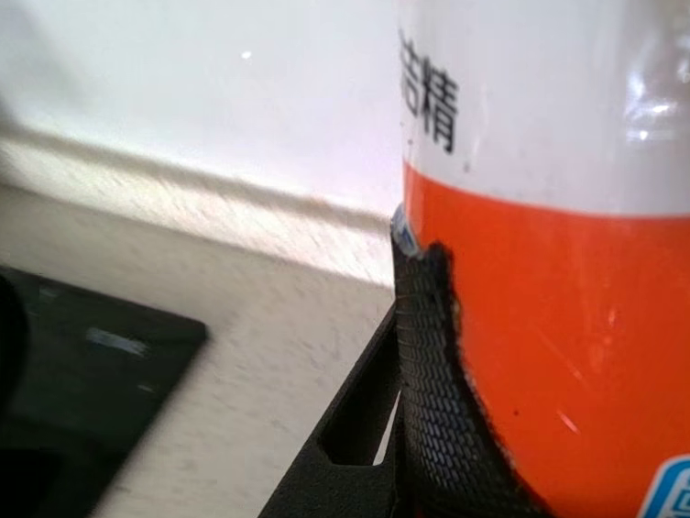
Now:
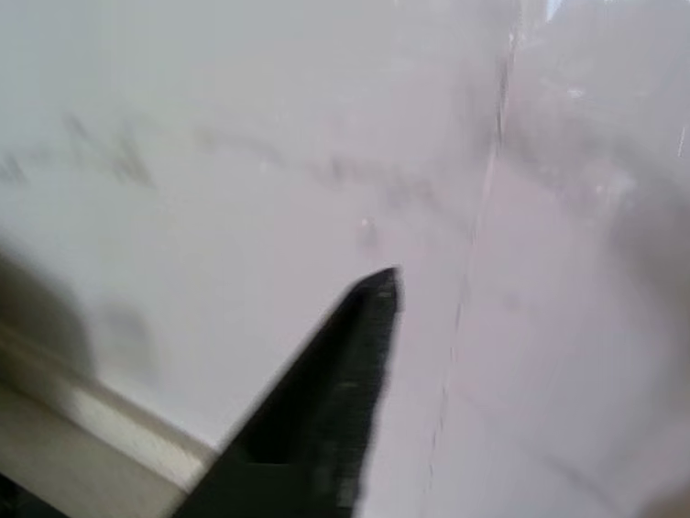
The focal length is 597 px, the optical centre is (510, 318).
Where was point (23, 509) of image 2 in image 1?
[4, 282]
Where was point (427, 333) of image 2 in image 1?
out of view
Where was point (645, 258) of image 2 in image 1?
out of view
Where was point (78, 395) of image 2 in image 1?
[7, 149]
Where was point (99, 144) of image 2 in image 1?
out of view
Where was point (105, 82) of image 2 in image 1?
out of view
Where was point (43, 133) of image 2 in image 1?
out of view
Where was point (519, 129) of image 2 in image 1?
out of view
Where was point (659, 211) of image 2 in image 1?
out of view
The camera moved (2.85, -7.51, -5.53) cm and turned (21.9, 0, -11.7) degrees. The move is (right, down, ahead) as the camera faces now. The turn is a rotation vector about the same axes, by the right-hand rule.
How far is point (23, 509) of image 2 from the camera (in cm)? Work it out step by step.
In image 1: (4, 282)
Lens distortion: too large to triangulate
Estimated depth ≈ 37.8 cm
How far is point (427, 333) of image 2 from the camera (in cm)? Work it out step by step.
In image 1: out of view, so can't triangulate
Estimated depth ≈ 28.8 cm
